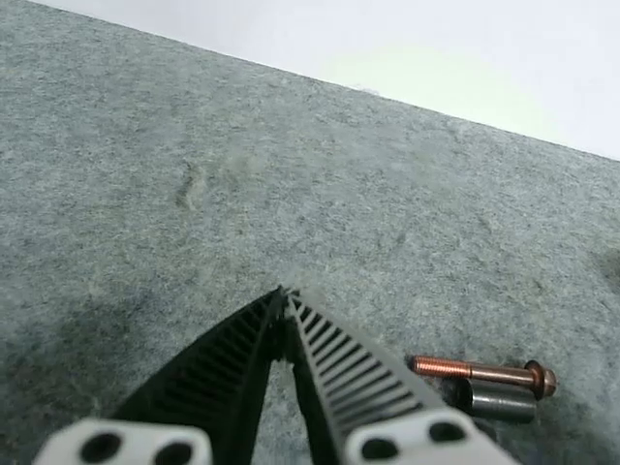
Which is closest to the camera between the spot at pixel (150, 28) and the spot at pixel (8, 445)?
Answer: The spot at pixel (8, 445)
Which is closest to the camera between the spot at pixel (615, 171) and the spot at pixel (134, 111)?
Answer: The spot at pixel (134, 111)
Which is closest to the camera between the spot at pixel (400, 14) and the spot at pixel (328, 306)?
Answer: The spot at pixel (328, 306)
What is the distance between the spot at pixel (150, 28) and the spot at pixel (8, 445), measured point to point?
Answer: Approx. 37.9 centimetres
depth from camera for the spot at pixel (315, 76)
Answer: Approx. 43.4 centimetres
